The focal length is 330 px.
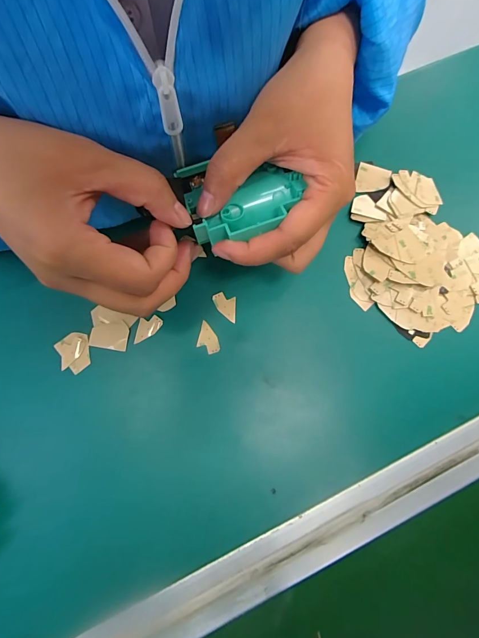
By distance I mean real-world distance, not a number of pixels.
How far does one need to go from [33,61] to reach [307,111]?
133mm

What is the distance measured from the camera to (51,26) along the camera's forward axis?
0.474 feet

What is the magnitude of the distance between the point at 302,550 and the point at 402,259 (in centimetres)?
23.2

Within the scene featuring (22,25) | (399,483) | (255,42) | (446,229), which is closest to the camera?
(22,25)

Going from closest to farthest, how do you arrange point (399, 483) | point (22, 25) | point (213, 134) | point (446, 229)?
point (22, 25) < point (213, 134) < point (399, 483) < point (446, 229)

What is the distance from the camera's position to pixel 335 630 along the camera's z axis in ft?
1.962

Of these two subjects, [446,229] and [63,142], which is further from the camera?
[446,229]

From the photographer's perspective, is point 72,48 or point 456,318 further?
point 456,318

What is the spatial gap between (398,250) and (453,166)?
208mm

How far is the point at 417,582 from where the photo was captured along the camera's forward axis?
524mm

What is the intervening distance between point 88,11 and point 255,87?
8.7cm

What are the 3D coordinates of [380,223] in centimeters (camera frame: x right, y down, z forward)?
(11.9, -8.1, 28.1)

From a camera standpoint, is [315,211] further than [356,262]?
No

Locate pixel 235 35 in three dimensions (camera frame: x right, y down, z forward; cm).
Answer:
(-0.2, -14.2, 16.5)

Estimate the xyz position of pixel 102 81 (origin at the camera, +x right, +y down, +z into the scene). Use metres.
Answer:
(-0.067, -0.117, 0.163)

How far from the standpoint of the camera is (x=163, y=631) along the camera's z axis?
0.736ft

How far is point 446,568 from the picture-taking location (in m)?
0.487

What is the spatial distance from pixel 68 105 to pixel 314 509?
0.957ft

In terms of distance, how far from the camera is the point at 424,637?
0.507 meters

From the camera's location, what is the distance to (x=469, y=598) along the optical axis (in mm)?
455

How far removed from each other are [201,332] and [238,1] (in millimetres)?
196

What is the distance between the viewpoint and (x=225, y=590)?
23.0 centimetres

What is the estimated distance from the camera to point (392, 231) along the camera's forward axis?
277mm
